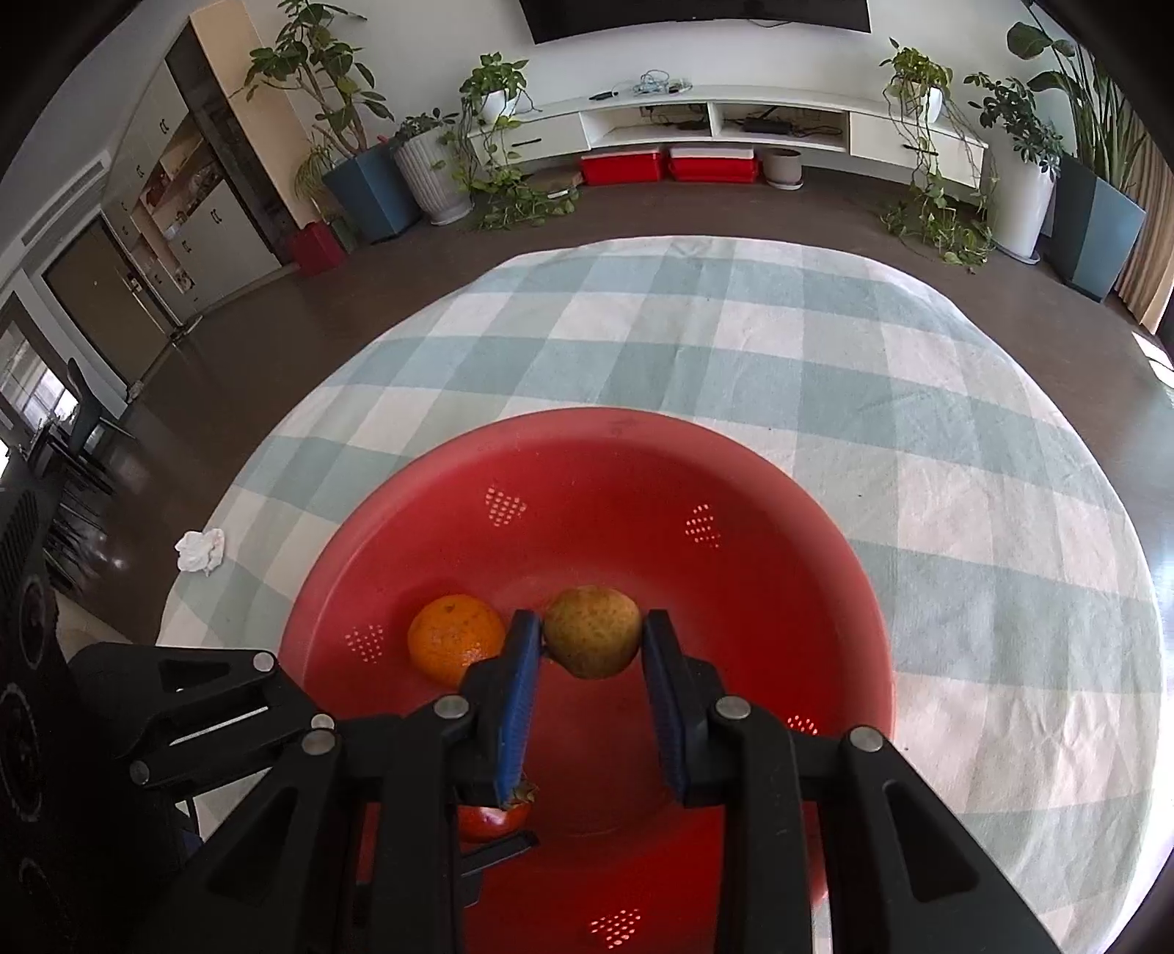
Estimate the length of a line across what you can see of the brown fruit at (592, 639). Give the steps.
Physical size ≈ 2.5 cm
Edge pixels: (592, 585), (592, 678)
Size in the image = 678 − 585 = 93 px
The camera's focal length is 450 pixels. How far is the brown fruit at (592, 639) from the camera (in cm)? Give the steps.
Depth = focal length × physical size ÷ size in the image = 450 × 2.5 ÷ 93 = 12.1 cm
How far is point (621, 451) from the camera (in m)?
0.155
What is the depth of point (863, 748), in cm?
6.3
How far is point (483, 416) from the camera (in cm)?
25.4
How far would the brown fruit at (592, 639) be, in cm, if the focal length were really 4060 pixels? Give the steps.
Depth = focal length × physical size ÷ size in the image = 4060 × 2.5 ÷ 93 = 109.1 cm
